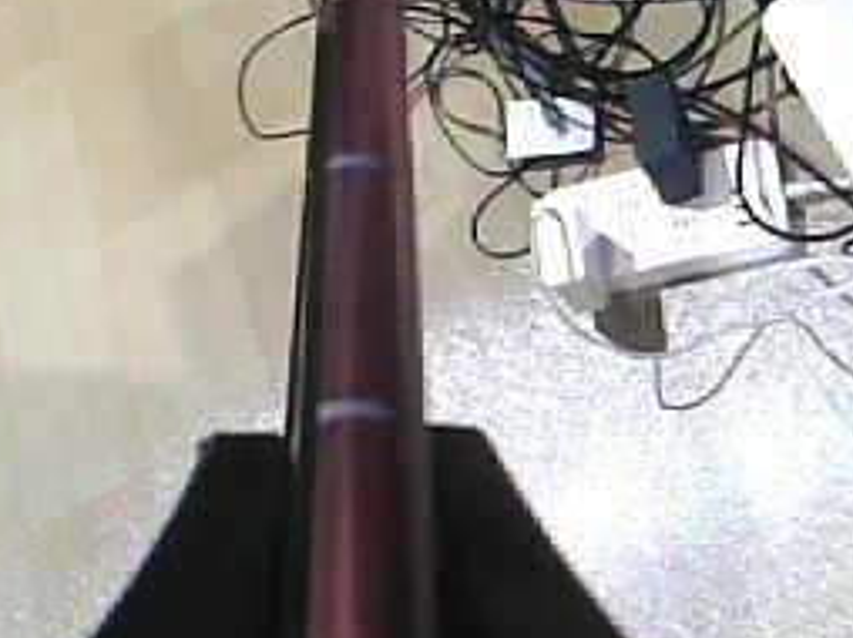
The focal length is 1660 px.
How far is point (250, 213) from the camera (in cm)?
144.2
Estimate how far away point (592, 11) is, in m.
1.403
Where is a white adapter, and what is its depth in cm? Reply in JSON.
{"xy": [606, 243], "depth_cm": 126.5}
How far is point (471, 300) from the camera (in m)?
1.312
